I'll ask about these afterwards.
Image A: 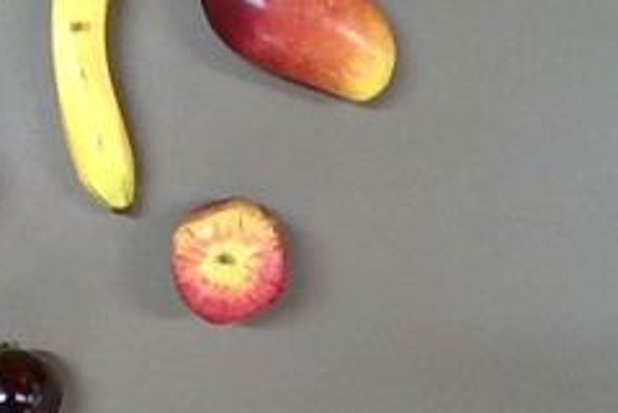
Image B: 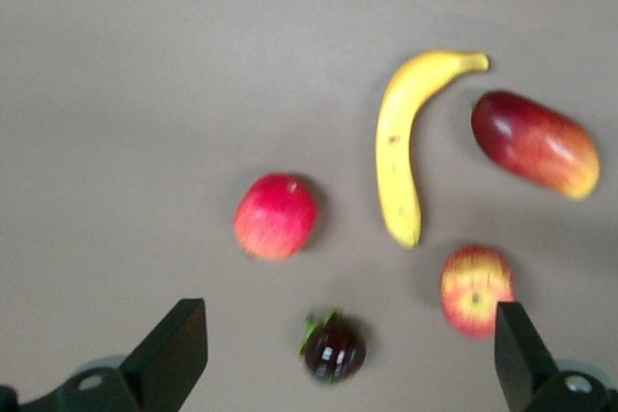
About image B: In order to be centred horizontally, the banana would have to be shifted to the left.
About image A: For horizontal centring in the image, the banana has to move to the right.
